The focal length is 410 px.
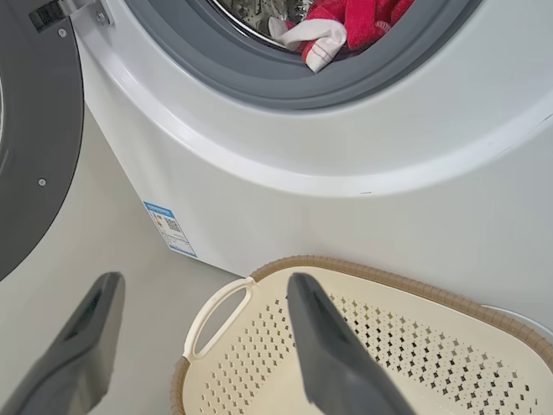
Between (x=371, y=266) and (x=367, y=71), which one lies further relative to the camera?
(x=371, y=266)

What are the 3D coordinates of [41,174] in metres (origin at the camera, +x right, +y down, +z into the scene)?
(-0.241, -0.035, 0.386)

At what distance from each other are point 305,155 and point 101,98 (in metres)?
0.265

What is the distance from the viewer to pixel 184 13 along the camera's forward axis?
0.383 meters

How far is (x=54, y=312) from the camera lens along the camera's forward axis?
23.67 inches

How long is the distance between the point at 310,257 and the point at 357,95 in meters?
0.178

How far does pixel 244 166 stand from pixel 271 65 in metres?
0.101

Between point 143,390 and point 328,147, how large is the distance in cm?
37.2

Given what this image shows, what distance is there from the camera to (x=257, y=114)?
0.383 m

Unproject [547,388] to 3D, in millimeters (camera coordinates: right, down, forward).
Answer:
(187, 127, 318)

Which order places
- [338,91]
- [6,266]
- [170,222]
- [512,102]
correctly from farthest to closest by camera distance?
[170,222], [6,266], [338,91], [512,102]

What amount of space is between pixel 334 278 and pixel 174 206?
9.46 inches

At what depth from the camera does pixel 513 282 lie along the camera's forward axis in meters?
0.337

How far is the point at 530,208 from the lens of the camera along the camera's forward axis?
289mm

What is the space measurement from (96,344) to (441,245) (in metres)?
0.320

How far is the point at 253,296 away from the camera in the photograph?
42.7 cm

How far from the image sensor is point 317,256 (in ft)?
1.428

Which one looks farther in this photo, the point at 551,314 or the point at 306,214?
the point at 306,214

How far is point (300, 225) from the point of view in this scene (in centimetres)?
42.6

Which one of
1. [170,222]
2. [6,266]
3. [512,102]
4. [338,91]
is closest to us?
[512,102]

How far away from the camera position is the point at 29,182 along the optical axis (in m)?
0.380

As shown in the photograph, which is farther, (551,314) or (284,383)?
(284,383)

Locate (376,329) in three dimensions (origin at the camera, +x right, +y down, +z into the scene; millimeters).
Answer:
(97, 123, 435)
